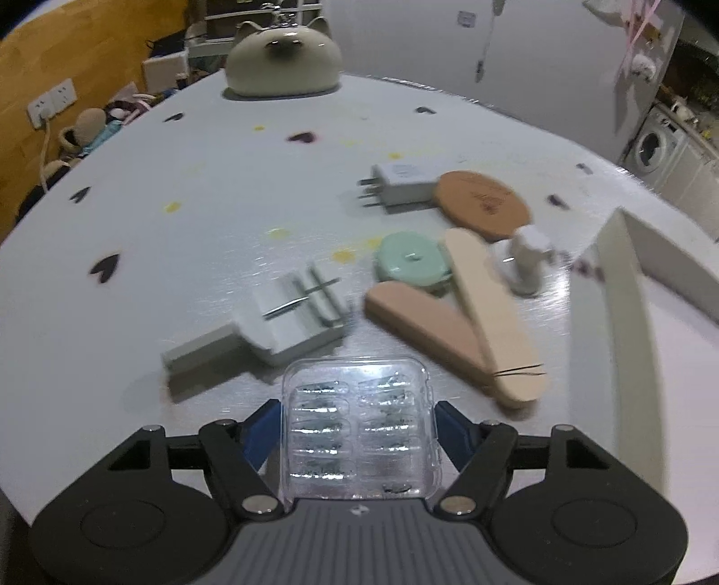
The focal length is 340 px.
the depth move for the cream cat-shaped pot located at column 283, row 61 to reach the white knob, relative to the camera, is closer
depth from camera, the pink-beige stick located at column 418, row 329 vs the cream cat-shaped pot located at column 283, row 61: closer
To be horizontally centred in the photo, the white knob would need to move left.
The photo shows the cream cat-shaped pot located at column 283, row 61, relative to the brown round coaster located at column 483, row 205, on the left.
